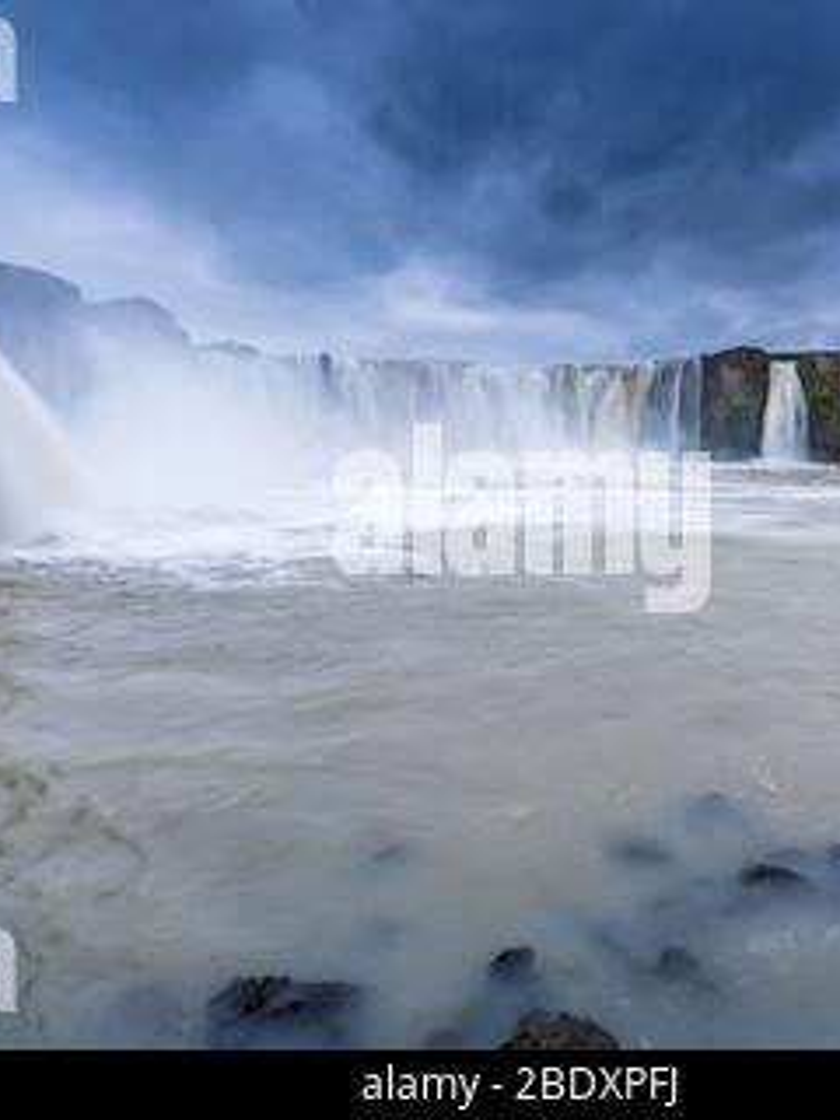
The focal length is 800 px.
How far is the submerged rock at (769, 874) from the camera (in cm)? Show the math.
Edge pixels: (738, 877), (807, 879)
Real size ≈ 21.2 cm
Size in the image = √((807 - 738)² + (879 - 877)²) = 69 px
Depth = focal length × real size / size in the image = 800 × 21.2 / 69 = 245.8 cm
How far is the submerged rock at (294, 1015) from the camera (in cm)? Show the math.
Edge pixels: (207, 1009), (356, 1009)
Real size ≈ 35.6 cm
Size in the image = 356 - 207 = 149 px
Depth = focal length × real size / size in the image = 800 × 35.6 / 149 = 191.1 cm
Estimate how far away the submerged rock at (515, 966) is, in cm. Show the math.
Edge pixels: (488, 963), (535, 963)
Real size ≈ 12.2 cm
Size in the image = 535 - 488 = 47 px
Depth = focal length × real size / size in the image = 800 × 12.2 / 47 = 207.7 cm
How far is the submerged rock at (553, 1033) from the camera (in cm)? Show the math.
Edge pixels: (502, 1042), (620, 1043)
Real size ≈ 26.2 cm
Size in the image = √((620 - 502)² + (1043 - 1042)²) = 118 px
Depth = focal length × real size / size in the image = 800 × 26.2 / 118 = 177.6 cm
